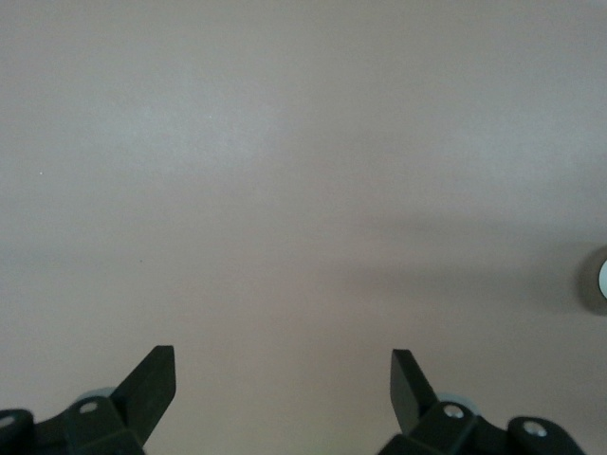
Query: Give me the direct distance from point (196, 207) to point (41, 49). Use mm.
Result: Roughly 333 mm
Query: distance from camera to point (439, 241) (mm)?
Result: Roughly 585 mm
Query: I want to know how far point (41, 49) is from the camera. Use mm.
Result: Roughly 556 mm
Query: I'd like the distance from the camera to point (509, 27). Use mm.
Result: Roughly 541 mm
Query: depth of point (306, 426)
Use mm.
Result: Roughly 631 mm
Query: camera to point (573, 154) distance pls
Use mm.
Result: Roughly 564 mm
